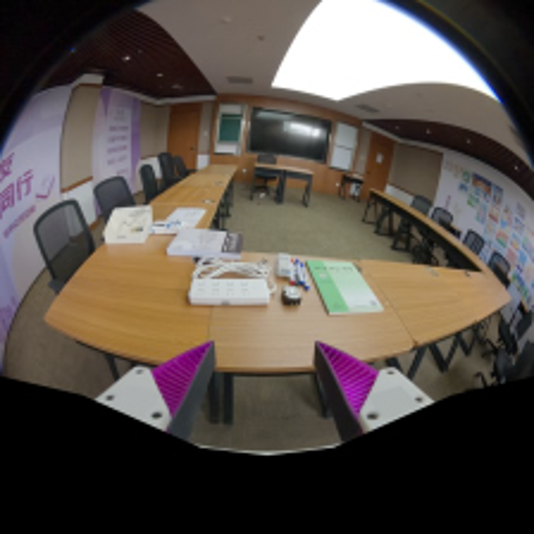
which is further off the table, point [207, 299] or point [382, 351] It's point [207, 299].
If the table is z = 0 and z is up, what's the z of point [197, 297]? Its height is 2.8 centimetres.
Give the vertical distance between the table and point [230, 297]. It's 2.9 centimetres up.
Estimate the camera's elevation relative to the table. The camera is at 40.4 centimetres.
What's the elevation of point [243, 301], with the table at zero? It's 1.8 centimetres up.
